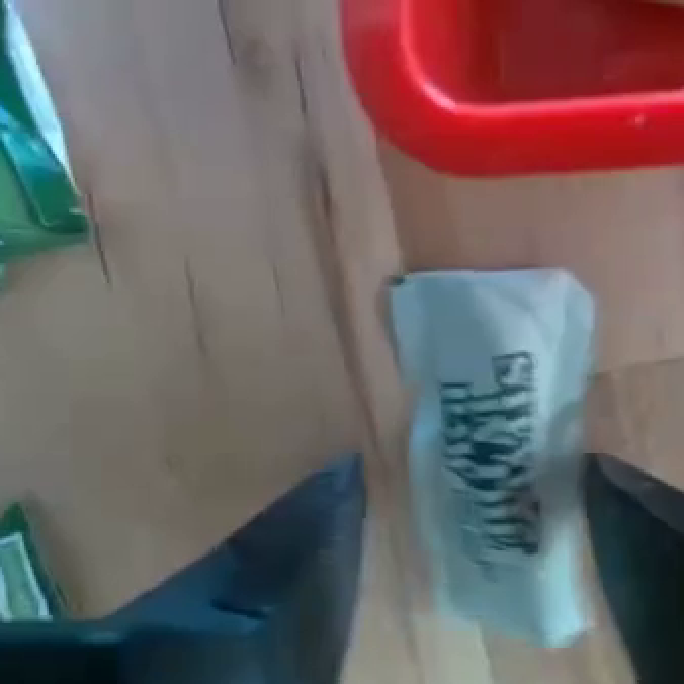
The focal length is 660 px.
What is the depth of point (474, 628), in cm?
11.2
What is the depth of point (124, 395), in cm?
10.3
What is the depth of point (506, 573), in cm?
10.9
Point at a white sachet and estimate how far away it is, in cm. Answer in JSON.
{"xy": [494, 450], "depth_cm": 10.5}
